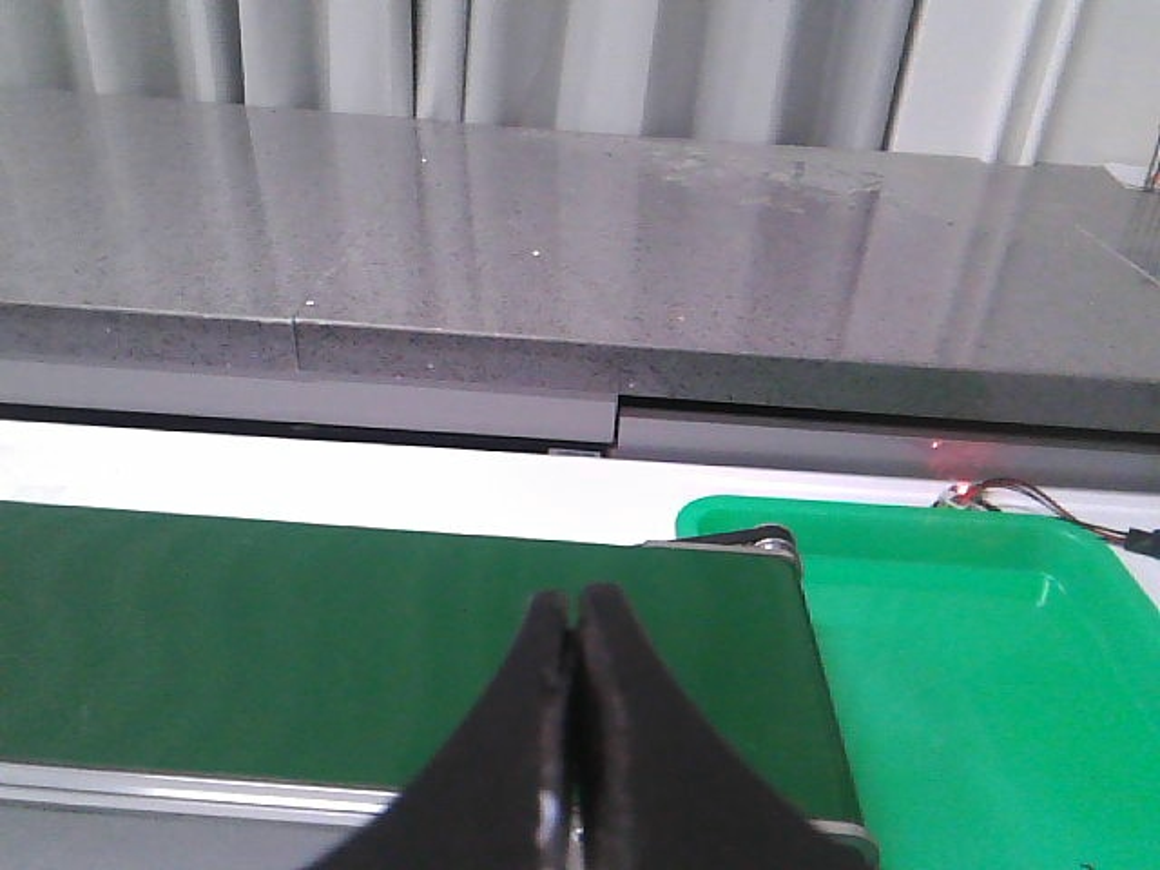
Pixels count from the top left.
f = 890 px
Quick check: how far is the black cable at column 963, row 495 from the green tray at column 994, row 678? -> 0.172 m.
